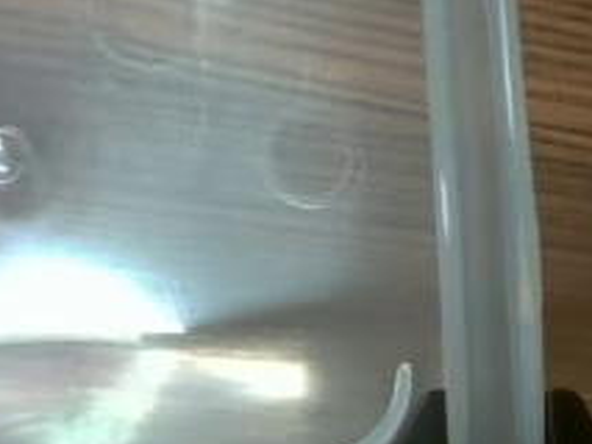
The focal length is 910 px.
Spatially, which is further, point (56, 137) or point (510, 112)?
point (56, 137)

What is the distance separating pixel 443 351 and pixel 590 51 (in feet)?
0.227

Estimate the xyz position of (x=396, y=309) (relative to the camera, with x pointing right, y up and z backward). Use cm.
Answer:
(2.0, -1.7, -18.4)

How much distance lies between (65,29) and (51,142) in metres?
0.023

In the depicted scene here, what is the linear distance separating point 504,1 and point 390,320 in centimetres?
6.8

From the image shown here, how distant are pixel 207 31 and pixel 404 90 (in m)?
0.038

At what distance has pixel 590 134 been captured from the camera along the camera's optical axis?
161 mm

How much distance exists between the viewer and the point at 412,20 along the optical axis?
6.32 inches

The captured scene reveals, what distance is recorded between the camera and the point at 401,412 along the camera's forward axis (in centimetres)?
19.3

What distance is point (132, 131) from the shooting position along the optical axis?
0.183 m

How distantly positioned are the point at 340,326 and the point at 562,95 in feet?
0.214

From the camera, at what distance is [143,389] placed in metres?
0.205

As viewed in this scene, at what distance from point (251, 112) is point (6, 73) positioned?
0.047m

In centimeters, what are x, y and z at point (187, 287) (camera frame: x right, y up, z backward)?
(-2.0, -1.3, -19.3)

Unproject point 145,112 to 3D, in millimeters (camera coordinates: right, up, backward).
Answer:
(-27, 21, -180)

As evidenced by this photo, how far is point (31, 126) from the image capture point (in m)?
0.187

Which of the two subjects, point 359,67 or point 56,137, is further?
point 56,137

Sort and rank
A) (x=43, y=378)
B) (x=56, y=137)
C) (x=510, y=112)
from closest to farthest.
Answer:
(x=510, y=112), (x=56, y=137), (x=43, y=378)

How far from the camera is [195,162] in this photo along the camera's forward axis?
0.182 metres

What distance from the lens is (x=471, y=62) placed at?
161mm

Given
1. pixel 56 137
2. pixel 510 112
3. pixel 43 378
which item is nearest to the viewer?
pixel 510 112

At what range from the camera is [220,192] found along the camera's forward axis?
0.600 ft

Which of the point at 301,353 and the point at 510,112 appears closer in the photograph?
the point at 510,112
